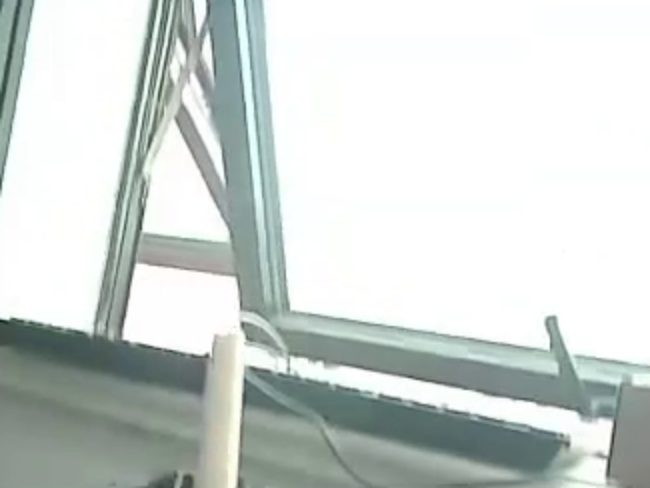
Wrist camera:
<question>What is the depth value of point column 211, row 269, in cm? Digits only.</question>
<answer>124.5</answer>
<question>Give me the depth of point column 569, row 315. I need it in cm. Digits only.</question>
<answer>84.0</answer>
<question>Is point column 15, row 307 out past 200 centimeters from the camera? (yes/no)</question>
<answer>No</answer>
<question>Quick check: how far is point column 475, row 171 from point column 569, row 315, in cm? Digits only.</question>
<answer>15.9</answer>
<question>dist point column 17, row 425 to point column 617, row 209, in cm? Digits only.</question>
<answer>53.5</answer>
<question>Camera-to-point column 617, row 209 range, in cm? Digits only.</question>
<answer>80.4</answer>
